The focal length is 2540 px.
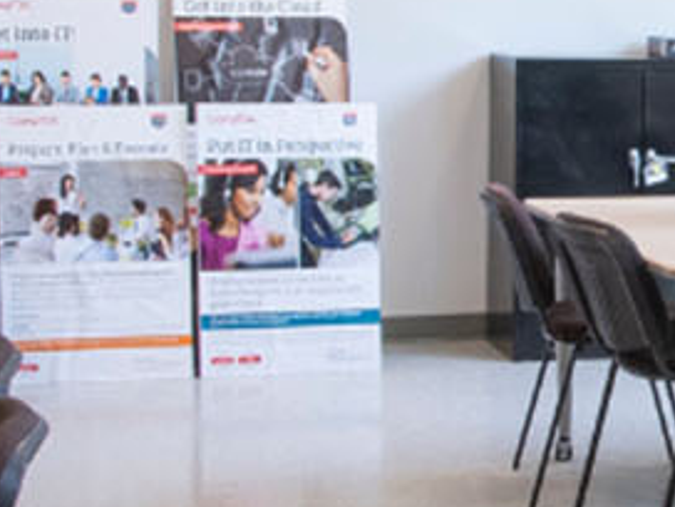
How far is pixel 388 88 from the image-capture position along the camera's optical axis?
8519 millimetres

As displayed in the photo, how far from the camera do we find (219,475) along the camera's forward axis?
6600 mm

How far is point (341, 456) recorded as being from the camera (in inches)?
268

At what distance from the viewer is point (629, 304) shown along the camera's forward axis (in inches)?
222

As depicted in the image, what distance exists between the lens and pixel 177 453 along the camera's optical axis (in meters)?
6.89

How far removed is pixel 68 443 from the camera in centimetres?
704

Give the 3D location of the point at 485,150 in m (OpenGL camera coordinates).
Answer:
(0.51, 0.35, -8.65)

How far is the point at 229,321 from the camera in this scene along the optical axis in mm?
8089

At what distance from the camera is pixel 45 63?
8114mm

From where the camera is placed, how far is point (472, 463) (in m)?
6.66

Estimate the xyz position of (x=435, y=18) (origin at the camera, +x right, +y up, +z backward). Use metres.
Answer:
(0.34, 0.78, -8.51)

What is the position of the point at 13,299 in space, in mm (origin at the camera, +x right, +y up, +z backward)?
(-935, -139, -7955)
